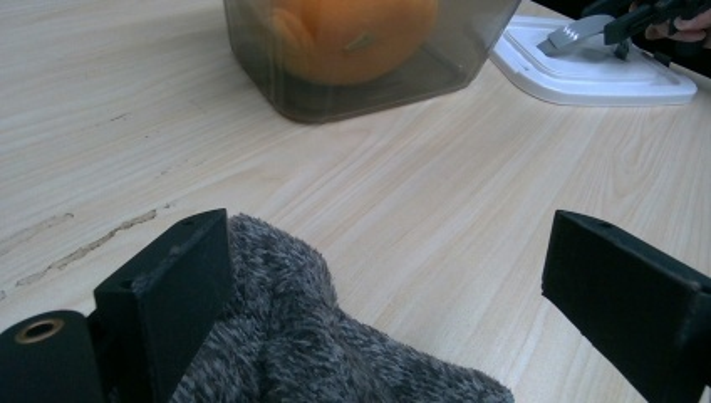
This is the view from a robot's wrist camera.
[request] Checking: how far is point x=599, y=62 from point x=153, y=62 in metres? Round it. Tell me briefly.
[reply] That's roughly 0.44m.
[request] Which of these two is further from the camera: point x=64, y=240, point x=153, y=62? Tell me briefly.
[reply] That's point x=153, y=62.
[request] What's the difference between how far point x=599, y=62 is and how far point x=202, y=158 is from the camera in metres? Round it. Tell me briefly.
[reply] Point x=599, y=62 is farther by 0.18m.
[request] Point x=284, y=81 and point x=633, y=299: which is further from the camera? Tell me briefly.
[reply] Looks like point x=284, y=81.
[request] Camera distance of point x=597, y=195 in metres? Round it. Tell me briefly.
[reply] I'd say 0.26m.
[request] What is the distance between point x=633, y=299 and point x=202, y=158, measured point to point in metres? Round it. Tell me briefly.
[reply] Around 0.21m.
